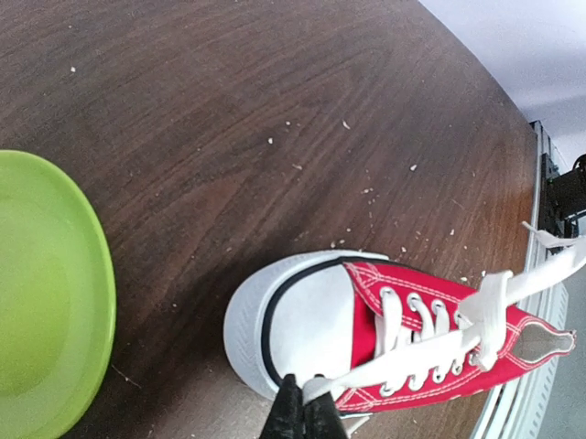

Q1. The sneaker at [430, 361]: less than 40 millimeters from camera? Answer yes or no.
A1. No

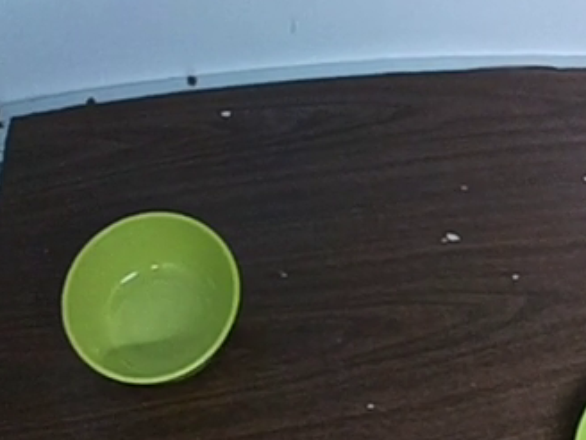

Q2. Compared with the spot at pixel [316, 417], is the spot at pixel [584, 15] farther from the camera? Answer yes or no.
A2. Yes

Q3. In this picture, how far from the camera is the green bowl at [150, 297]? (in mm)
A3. Looks like 400 millimeters.

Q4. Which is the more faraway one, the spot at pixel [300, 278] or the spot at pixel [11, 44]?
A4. My answer is the spot at pixel [11, 44].

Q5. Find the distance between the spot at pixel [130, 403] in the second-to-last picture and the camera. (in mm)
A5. It's roughly 119 millimeters from the lens.

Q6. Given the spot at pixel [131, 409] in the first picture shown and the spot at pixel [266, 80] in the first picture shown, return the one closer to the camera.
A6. The spot at pixel [131, 409] in the first picture shown is closer.

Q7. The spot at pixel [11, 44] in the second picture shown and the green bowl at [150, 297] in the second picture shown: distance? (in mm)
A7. Approximately 271 millimeters.

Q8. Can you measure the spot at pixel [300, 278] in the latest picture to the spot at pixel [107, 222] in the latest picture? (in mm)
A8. Just about 156 millimeters.

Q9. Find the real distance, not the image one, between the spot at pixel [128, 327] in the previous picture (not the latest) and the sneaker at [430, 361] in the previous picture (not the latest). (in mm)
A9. Straight line: 135 millimeters.

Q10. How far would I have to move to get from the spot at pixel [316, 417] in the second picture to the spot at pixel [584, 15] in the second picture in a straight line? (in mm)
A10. Around 446 millimeters.

